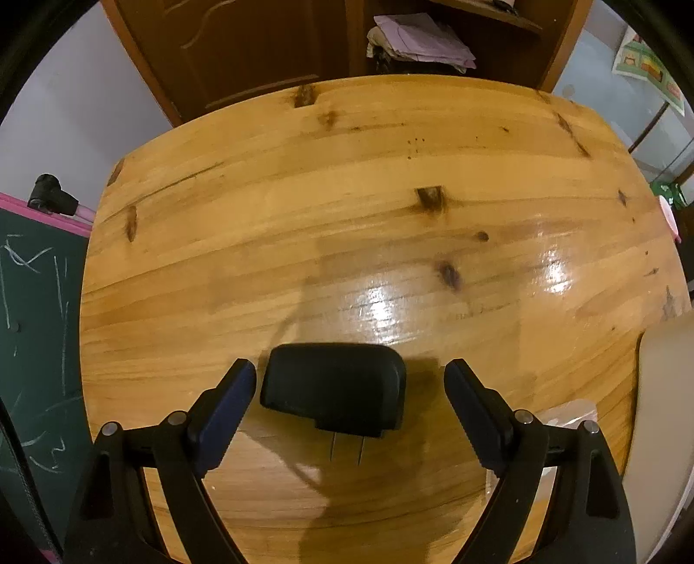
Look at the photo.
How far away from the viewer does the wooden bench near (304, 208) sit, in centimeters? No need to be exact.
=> 15 centimetres
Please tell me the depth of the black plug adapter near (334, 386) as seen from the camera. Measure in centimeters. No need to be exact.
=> 10 centimetres
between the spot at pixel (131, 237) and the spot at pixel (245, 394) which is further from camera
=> the spot at pixel (131, 237)
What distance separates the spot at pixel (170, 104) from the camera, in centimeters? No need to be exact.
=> 78 centimetres
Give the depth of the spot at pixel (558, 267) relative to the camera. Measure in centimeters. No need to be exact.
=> 13 centimetres
